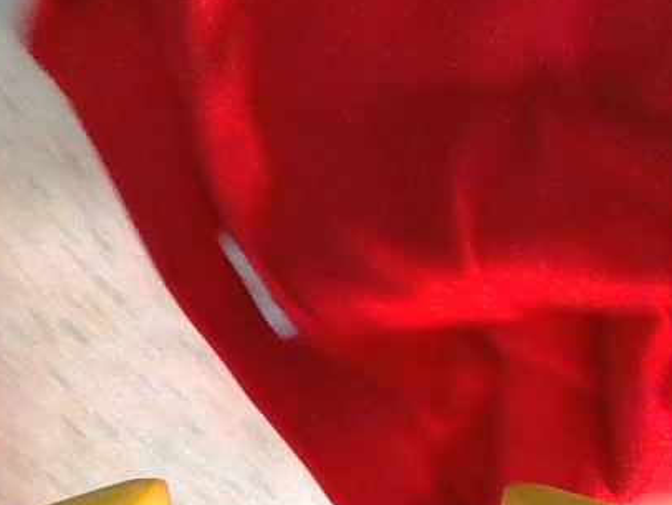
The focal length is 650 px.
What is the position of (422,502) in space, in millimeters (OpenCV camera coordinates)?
(19, 54, 138)

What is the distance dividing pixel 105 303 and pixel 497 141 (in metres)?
0.10

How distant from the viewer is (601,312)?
0.14 metres

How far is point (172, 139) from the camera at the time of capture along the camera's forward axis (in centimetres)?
14.7

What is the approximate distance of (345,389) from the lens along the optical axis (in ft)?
0.48

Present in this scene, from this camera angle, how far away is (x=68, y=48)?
0.490 feet

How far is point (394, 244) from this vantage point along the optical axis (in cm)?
13.5

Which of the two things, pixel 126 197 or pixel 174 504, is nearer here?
pixel 126 197

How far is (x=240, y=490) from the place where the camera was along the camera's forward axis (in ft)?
0.56

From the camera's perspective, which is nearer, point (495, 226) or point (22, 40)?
point (495, 226)

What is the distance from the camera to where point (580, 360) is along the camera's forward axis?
14.4 cm

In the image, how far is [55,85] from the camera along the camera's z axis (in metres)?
0.16

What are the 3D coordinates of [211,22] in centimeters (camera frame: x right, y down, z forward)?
(-2.6, -4.7, 13.4)

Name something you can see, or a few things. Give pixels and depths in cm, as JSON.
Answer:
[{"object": "red t-shirt", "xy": [489, 184], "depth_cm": 13.5}]

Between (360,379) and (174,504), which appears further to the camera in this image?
(174,504)

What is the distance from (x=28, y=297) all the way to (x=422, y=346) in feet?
0.34

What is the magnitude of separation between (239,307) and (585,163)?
0.269 feet

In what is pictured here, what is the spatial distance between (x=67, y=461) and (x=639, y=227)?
152mm
